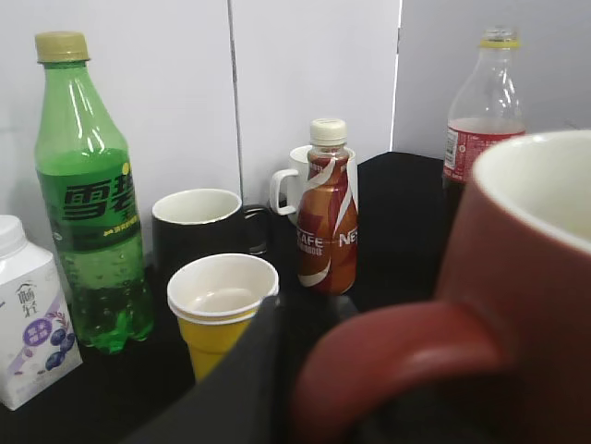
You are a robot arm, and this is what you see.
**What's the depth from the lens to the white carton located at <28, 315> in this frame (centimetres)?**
about 30.5 cm

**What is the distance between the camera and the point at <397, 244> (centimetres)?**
about 52.0 cm

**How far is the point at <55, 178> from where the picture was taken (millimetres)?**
about 302 mm

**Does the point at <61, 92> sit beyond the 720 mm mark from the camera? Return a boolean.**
false

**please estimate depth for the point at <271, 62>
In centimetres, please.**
about 57.3 cm

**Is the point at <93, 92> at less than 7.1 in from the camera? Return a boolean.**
false

